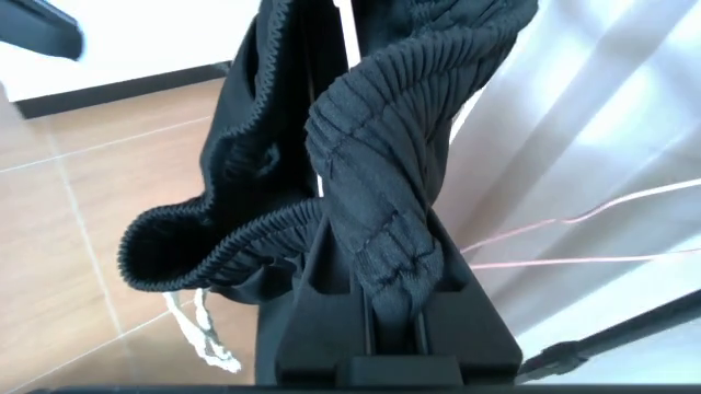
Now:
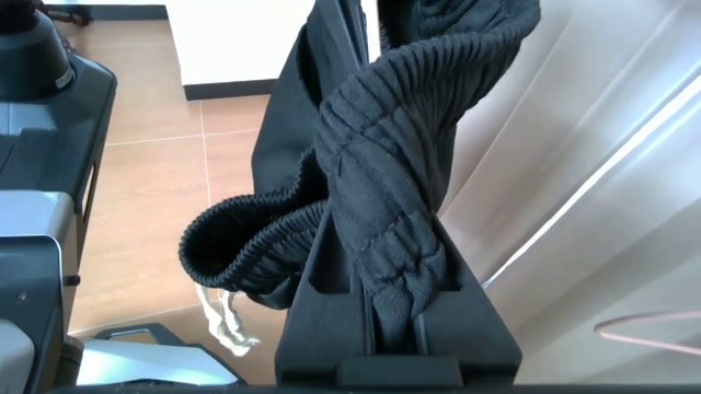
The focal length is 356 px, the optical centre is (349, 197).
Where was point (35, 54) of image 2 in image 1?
out of view
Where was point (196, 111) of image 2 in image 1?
[43, 130]
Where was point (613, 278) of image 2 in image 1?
[488, 220]
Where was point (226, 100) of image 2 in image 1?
[80, 112]
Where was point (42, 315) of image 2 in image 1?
out of view
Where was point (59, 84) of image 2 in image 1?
out of view
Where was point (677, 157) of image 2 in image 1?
[513, 106]
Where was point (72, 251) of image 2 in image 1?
out of view
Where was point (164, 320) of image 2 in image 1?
[54, 379]
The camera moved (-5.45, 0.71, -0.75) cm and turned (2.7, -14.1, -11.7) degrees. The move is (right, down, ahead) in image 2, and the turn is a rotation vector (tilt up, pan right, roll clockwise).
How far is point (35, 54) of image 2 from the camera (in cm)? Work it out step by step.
In image 1: out of view, so can't triangulate
Estimated depth ~ 37.9 cm
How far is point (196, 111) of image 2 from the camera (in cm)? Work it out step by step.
In image 1: (43, 130)
Lens distortion: small
Without the rotation = (43, 130) rotated by (-2.7, 14.1, 11.7) degrees = (187, 113)
Shift in x = 187 - 196 = -9 px, too small to triangulate
Estimated depth ~ 175.0 cm
